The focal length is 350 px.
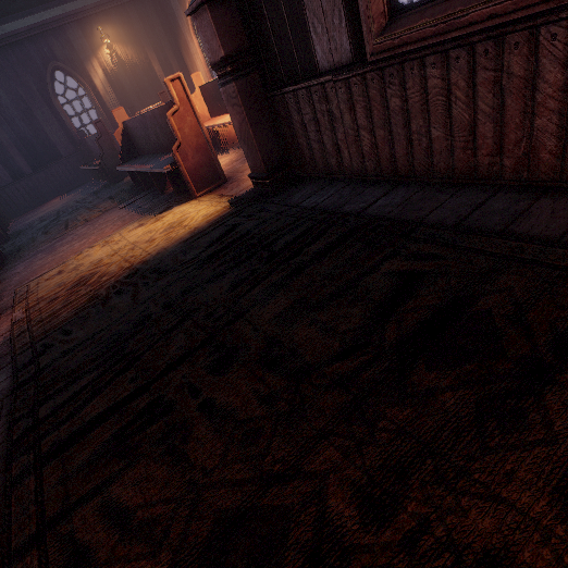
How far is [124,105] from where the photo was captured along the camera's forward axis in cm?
1141

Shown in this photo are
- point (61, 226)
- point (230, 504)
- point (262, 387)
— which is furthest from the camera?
point (61, 226)

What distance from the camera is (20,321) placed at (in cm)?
317

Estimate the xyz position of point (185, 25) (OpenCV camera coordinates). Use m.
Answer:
(-3.06, -7.86, 11.02)

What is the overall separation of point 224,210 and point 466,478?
3.22m

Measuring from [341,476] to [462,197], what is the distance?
1969mm

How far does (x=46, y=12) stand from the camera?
9.67 metres

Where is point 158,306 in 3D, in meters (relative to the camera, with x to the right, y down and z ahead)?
(-0.91, 0.17, 2.45)

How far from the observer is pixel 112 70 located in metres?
11.0

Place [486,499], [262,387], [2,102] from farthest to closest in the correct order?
[2,102] > [262,387] > [486,499]

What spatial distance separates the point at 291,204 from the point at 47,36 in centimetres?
1127

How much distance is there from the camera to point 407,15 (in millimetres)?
2210

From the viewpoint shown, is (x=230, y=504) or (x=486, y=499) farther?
(x=230, y=504)

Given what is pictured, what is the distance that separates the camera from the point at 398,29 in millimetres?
2266

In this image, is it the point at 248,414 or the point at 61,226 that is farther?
the point at 61,226

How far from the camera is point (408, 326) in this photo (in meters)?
1.55

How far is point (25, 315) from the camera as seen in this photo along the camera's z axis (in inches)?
128

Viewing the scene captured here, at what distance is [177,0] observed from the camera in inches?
418

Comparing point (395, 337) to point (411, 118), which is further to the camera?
point (411, 118)

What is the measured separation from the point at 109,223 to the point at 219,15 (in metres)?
3.39

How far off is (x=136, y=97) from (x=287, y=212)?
36.9ft

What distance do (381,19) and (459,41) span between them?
53 cm

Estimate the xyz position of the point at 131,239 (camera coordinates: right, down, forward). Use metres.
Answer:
(-1.80, -0.51, 4.02)
